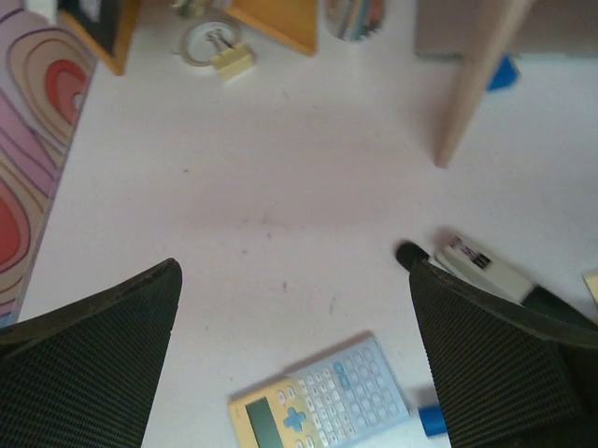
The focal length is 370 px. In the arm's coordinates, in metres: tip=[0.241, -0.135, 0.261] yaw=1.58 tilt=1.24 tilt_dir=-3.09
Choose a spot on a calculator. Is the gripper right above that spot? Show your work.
Calculator: at (337, 401)
Spot straight below the gripper: (327, 326)
Offset right in the picture ≈ 0.008 m
Offset up in the picture ≈ -0.071 m
Picture right, in the arm's axes = (cos(yaw), sin(yaw)) = (cos(1.58), sin(1.58)) = (-0.009, 1.000)
Picture up, in the arm's axes = (-sin(yaw), cos(yaw)) = (-1.000, -0.009)
Move = offset right × picture right + offset up × picture up = 0.008 × (-0.009, 1.000) + (-0.071) × (-1.000, -0.009) = (0.071, 0.009) m
Target = tip + move = (0.241, -0.135) + (0.071, 0.009) = (0.312, -0.126) m
Length of the move = √(0.071² + 0.009²) = 0.072 m
Lined up (within 0.02 m)? 0.072 ≥ 0.02, so no
